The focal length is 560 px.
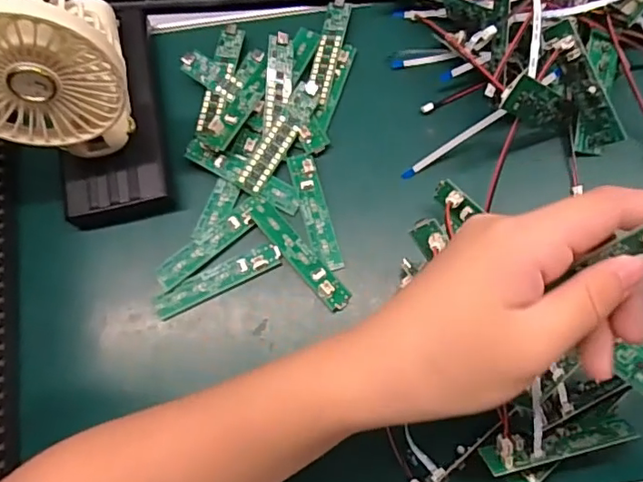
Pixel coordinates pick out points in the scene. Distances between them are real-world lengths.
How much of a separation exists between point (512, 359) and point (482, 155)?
8.82 inches

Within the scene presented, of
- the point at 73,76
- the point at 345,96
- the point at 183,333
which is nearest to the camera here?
the point at 73,76

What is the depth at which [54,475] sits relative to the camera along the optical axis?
255mm

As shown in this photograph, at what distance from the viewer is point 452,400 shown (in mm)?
181

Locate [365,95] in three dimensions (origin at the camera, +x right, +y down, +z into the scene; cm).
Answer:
(3.1, -10.2, 39.4)

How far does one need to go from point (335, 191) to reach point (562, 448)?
0.207 m

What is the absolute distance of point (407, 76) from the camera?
396 millimetres

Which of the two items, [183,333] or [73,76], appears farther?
[183,333]

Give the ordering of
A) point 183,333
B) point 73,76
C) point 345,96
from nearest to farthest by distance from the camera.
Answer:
point 73,76 < point 183,333 < point 345,96

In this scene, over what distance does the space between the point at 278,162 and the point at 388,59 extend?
0.112m

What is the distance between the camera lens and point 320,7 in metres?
0.413

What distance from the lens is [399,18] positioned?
41.0 centimetres

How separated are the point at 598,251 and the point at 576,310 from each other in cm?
2.9

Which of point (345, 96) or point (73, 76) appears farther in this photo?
point (345, 96)

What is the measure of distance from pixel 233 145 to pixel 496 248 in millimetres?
242

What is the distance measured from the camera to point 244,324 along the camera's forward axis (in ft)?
1.160

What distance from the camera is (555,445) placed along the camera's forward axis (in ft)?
0.931

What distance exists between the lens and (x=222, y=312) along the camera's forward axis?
14.04 inches

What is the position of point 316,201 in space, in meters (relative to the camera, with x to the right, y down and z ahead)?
(-0.003, -0.026, 0.370)

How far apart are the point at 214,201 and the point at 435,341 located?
227 mm

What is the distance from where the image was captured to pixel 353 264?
1.171 ft

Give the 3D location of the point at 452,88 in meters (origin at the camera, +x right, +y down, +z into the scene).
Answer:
(0.091, -0.105, 0.383)
